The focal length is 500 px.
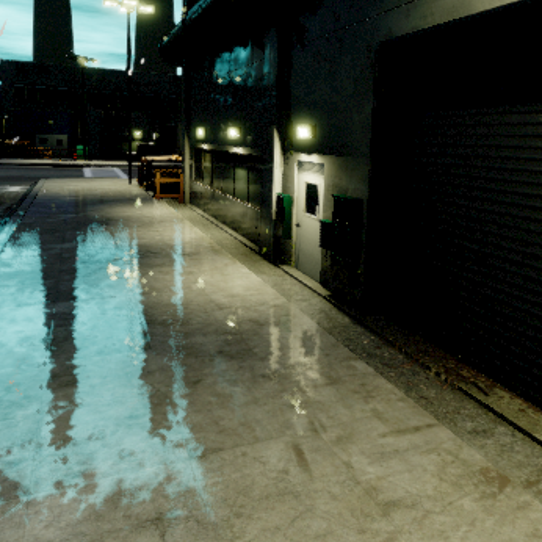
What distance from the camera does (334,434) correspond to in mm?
5159

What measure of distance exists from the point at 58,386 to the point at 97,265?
5.56 m

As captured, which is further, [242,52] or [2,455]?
[242,52]

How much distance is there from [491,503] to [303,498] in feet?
5.00

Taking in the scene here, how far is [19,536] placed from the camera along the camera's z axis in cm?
402

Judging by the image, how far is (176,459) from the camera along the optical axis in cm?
482

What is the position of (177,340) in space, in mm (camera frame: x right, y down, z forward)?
(-1270, 916, 7393)

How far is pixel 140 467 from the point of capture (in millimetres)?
4726

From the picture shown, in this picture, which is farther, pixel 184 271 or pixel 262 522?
pixel 184 271

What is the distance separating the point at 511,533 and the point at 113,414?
381cm

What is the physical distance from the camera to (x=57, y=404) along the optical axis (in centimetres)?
574

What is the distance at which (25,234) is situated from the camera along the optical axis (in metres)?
14.5

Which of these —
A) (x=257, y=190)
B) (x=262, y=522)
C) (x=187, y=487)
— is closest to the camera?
(x=262, y=522)

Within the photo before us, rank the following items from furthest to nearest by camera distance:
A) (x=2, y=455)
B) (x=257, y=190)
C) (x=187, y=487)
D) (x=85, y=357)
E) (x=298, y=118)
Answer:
(x=257, y=190) → (x=298, y=118) → (x=85, y=357) → (x=2, y=455) → (x=187, y=487)

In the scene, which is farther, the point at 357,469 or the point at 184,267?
the point at 184,267

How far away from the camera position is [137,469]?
15.4 ft

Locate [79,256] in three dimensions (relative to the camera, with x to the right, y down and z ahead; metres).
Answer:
(-4.39, -0.45, 12.13)

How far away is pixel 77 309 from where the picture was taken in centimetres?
861

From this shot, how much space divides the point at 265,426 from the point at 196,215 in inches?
587

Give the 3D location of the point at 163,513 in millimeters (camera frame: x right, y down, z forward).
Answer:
(-788, 1796, 4203)

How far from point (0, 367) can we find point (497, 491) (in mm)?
5652

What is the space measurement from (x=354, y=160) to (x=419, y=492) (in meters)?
5.69

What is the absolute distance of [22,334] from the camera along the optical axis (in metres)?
7.59
